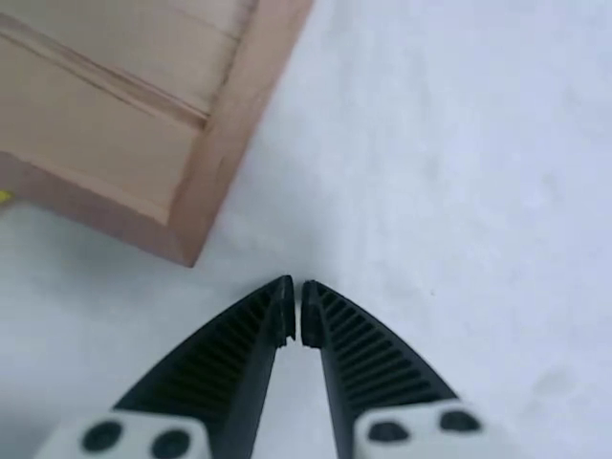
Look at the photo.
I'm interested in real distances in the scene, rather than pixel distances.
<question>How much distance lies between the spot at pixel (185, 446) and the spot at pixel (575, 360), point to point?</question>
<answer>~11.8cm</answer>
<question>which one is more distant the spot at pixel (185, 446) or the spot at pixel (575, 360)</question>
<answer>The spot at pixel (575, 360)</answer>
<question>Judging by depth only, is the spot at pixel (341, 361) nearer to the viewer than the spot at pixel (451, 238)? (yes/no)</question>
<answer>Yes</answer>
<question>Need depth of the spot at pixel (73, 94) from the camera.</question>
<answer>~10.1cm</answer>
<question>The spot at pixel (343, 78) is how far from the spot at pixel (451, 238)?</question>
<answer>~5.1cm</answer>
